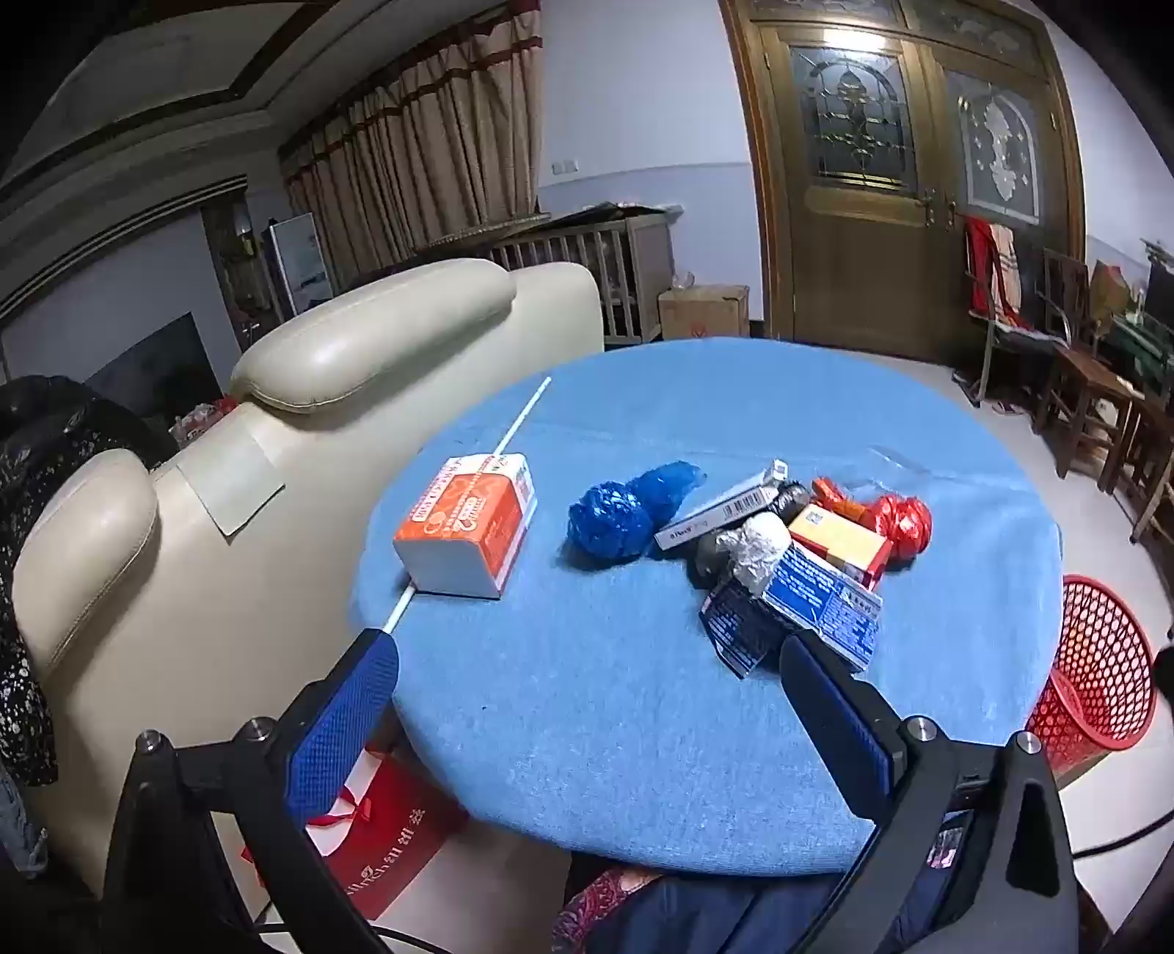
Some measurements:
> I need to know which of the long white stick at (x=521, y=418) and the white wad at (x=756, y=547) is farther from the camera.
the long white stick
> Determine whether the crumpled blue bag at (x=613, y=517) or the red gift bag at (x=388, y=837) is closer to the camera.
the crumpled blue bag
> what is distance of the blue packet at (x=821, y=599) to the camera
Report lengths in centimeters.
26.5 cm
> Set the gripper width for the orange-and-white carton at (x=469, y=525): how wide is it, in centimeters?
10.7 cm
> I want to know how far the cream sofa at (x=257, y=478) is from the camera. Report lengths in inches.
17.7 in
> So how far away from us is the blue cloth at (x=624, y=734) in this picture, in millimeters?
271 mm
